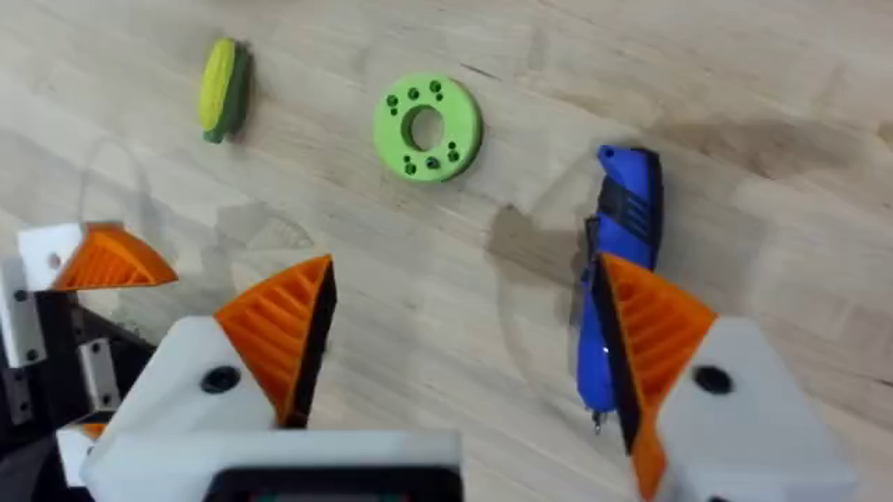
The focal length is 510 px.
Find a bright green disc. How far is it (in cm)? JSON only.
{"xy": [423, 91], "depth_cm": 41.0}
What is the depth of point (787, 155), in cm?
36.9
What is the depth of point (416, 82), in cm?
41.1
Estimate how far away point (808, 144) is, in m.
0.36
